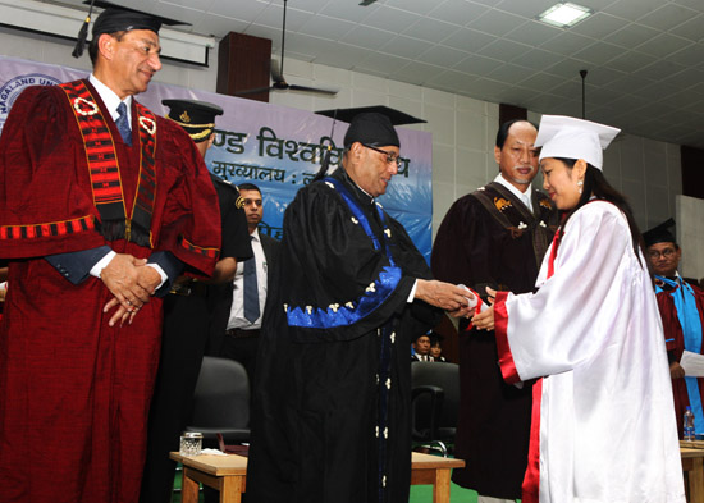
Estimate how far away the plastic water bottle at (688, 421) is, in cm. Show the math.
Opposite edges: (689, 405), (689, 440)
Actual span ≈ 25.2 cm
Span in the image = 440 - 405 = 35 px
Focal length ≈ 740 px
Depth = focal length * actual span / span in the image = 740 * 25.2 / 35 = 532.8 cm
